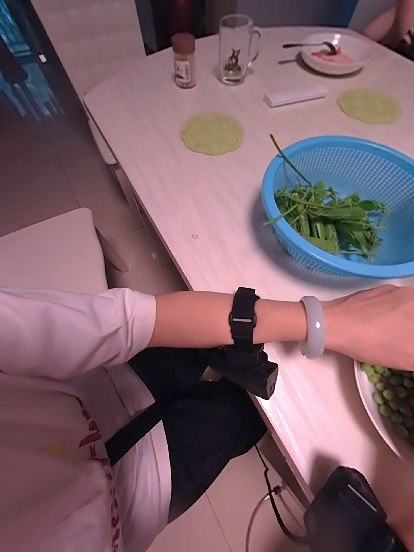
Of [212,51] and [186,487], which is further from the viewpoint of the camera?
[212,51]

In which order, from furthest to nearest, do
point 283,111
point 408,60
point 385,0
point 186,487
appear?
1. point 385,0
2. point 408,60
3. point 283,111
4. point 186,487

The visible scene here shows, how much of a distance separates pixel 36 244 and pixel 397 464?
1119mm

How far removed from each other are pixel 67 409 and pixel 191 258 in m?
0.231

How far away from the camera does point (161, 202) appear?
369 millimetres

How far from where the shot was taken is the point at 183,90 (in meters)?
0.546

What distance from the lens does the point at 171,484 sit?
364 millimetres

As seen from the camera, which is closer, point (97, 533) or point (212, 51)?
point (97, 533)

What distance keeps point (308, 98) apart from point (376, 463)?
2.253 feet

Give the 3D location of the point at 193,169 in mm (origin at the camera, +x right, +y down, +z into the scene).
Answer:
(-24, -199, 405)

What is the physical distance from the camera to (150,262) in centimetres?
137.6

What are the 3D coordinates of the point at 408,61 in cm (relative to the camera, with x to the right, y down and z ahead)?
(64.0, -67.4, 69.0)

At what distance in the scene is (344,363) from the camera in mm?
240

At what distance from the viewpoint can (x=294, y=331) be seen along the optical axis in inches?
7.52

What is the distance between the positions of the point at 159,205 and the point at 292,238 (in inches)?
9.09

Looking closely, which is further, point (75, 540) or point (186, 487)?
point (186, 487)

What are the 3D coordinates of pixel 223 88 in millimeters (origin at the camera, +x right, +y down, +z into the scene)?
(43, -475, 559)

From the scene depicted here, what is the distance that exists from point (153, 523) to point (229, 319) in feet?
1.353

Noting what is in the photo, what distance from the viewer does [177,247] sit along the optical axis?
1.060 feet

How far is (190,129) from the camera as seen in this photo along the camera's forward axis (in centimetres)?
46.3

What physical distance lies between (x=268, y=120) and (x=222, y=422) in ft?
2.306

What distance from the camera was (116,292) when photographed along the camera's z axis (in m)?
0.245

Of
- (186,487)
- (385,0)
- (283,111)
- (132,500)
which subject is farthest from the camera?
(385,0)
